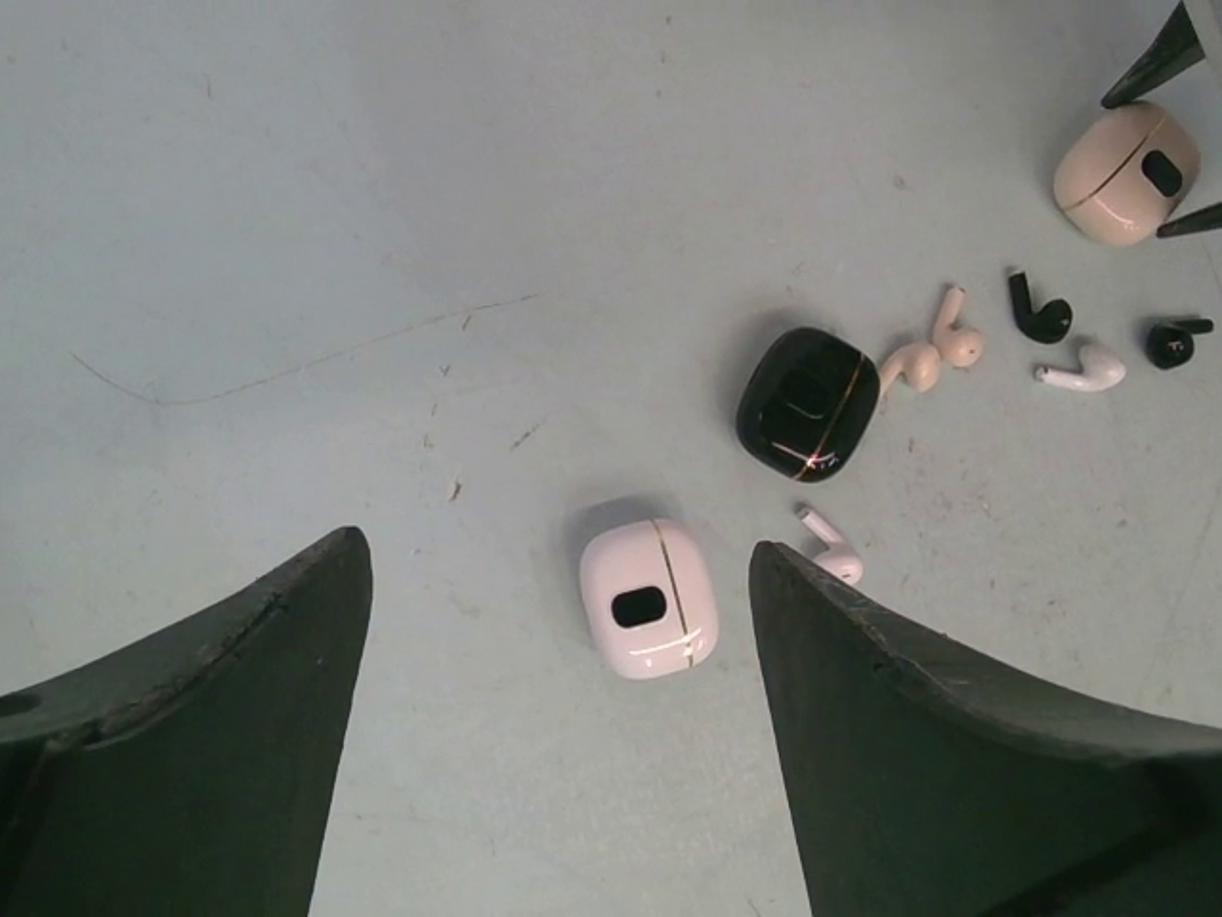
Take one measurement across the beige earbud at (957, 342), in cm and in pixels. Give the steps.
Physical span ~ 2.6 cm
Opposite edges: (943, 305), (967, 365)
Apparent span = sqrt((967 - 943)**2 + (365 - 305)**2) = 65 px
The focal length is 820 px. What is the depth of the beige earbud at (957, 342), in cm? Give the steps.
Distance = focal length * physical span / apparent span = 820 * 2.6 / 65 = 32.8 cm
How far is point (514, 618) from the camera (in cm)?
29.9
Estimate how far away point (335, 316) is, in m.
0.30
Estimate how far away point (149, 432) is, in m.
0.29
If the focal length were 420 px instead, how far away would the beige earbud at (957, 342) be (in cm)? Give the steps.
Distance = focal length * physical span / apparent span = 420 * 2.6 / 65 = 16.8 cm
